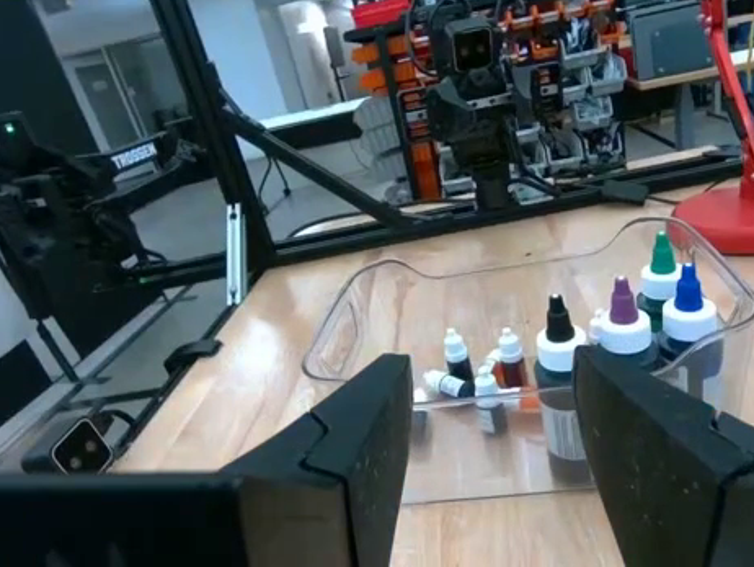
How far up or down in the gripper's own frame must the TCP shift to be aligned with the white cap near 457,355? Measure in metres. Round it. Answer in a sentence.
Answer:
Shift 0.14m down.
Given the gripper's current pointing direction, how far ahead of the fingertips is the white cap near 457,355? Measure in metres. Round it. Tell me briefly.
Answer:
Close to 0.25m.
